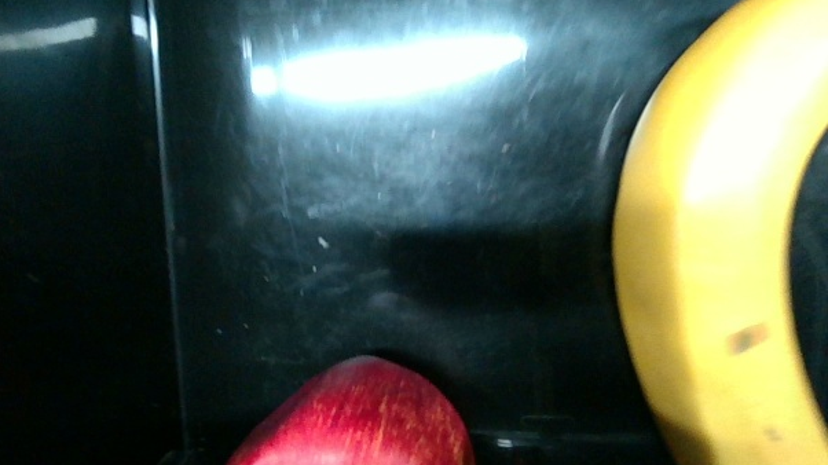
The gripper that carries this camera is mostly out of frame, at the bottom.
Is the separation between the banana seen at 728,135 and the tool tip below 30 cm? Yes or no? yes
